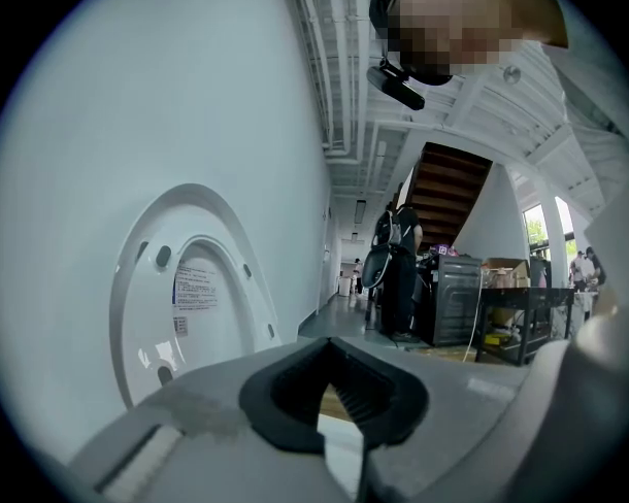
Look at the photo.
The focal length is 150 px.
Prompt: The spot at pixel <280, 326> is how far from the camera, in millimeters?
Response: Approx. 960 millimeters.

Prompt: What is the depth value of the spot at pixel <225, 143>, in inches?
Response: Approx. 16.6 inches.

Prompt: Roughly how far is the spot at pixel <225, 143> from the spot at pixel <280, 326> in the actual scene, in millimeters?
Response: Approx. 1009 millimeters.

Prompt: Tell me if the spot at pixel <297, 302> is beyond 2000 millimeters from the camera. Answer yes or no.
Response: No.

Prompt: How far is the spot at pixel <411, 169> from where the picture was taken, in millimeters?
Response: Approx. 1988 millimeters.

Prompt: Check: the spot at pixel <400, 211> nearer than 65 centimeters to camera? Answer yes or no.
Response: No.

